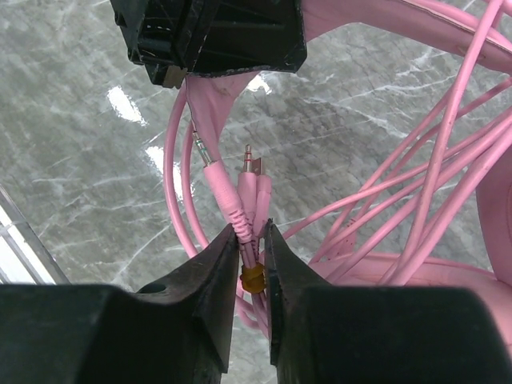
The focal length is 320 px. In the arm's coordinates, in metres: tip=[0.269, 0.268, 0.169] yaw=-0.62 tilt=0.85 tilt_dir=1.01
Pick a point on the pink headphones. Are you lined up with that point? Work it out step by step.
Pink headphones: pixel (481, 158)
Going straight down, the gripper lands at: (250, 229)
Offset right in the image ~ 0.083 m
Offset up in the image ~ 0.030 m
Image right, in the arm's axes = (cos(yaw), sin(yaw)) = (cos(-0.62), sin(-0.62)) = (0.814, -0.581)
Image up, in the arm's axes = (-sin(yaw), cos(yaw)) = (0.581, 0.814)
Move = offset right * image right + offset up * image up = 0.083 * (0.814, -0.581) + 0.030 * (0.581, 0.814) = (0.085, -0.024) m
Goal = tip + move = (0.269, 0.268) + (0.085, -0.024) = (0.354, 0.244) m
Distance to move = sqrt(0.085**2 + (-0.024)**2) = 0.088 m
Lined up (within 0.02 m)? 0.088 >= 0.02, so no
